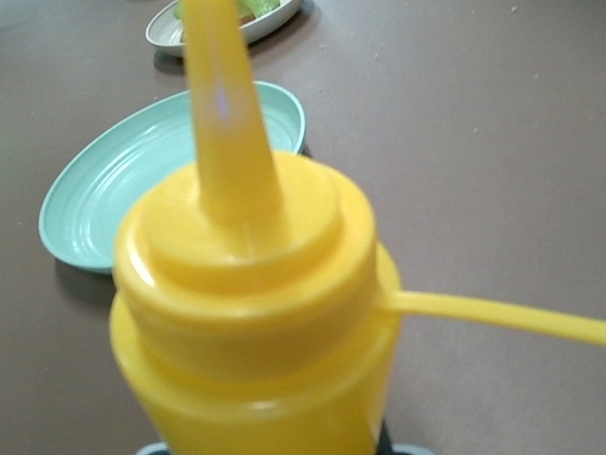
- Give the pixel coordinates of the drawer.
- This photo doesn't show any drawer.
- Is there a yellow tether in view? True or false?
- True.
